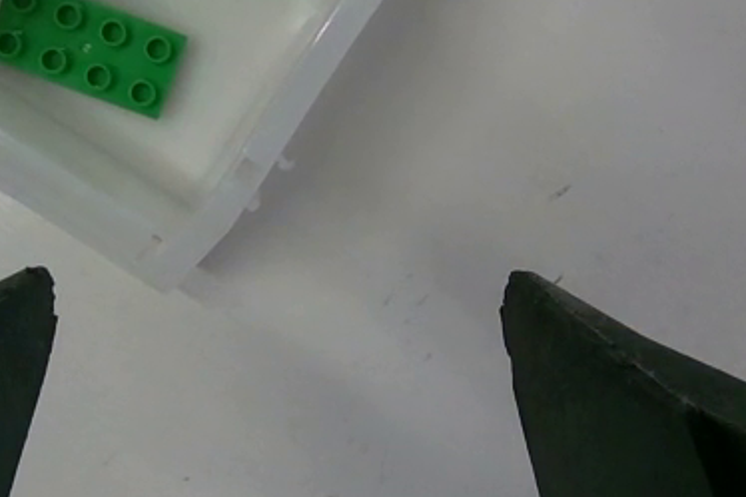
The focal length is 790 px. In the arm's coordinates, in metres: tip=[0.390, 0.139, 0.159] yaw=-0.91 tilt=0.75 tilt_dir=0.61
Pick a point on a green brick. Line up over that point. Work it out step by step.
Green brick: pixel (80, 44)
Going straight down, the gripper lands at: (272, 189)
Offset right in the image ~ -0.066 m
Offset up in the image ~ 0.052 m
Image right, in the arm's axes = (cos(yaw), sin(yaw)) = (cos(-0.91), sin(-0.91)) = (0.614, -0.790)
Image up, in the arm's axes = (-sin(yaw), cos(yaw)) = (0.790, 0.614)
Move = offset right * image right + offset up * image up = -0.066 * (0.614, -0.790) + 0.052 * (0.790, 0.614) = (0.001, 0.084) m
Goal = tip + move = (0.390, 0.139) + (0.001, 0.084) = (0.391, 0.223) m
Distance to move = sqrt(0.001**2 + 0.084**2) = 0.084 m
Lined up to begin with (within 0.02 m)? 0.084 >= 0.02, so no
